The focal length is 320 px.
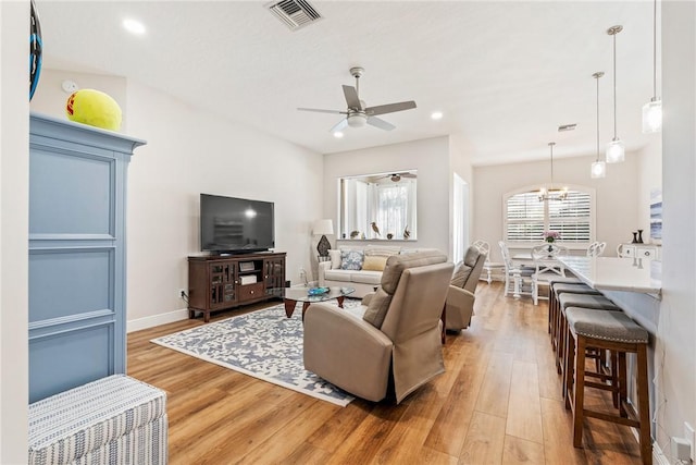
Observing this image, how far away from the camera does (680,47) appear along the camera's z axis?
1284mm

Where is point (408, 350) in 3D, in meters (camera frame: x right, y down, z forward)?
(0.39, 0.77, 2.10)

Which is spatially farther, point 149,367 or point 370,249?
point 370,249

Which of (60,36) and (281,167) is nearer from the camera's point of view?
(60,36)

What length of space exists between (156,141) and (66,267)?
10.7 feet

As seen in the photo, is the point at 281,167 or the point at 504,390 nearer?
the point at 504,390

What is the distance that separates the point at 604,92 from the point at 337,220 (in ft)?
15.0

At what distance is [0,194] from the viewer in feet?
1.92

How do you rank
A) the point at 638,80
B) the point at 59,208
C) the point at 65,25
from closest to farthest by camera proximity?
the point at 59,208
the point at 65,25
the point at 638,80

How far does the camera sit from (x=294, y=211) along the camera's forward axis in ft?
19.9

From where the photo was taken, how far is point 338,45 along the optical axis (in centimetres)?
289

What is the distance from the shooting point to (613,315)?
182 centimetres

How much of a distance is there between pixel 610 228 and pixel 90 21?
8.91 m

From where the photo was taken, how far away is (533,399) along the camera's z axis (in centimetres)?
215

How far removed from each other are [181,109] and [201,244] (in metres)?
1.76

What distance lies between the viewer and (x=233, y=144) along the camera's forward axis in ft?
16.0

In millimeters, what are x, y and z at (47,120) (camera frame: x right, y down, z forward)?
(-980, -365, 1048)

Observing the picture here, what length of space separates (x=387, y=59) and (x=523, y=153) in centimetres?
486

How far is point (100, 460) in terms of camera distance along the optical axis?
1.04 metres

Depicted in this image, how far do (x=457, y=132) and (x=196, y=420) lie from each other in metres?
5.21

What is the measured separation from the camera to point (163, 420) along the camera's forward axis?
1.23 m

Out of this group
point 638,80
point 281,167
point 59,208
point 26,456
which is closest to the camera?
point 26,456

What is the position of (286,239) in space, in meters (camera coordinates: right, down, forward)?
(-1.12, 0.12, 5.89)
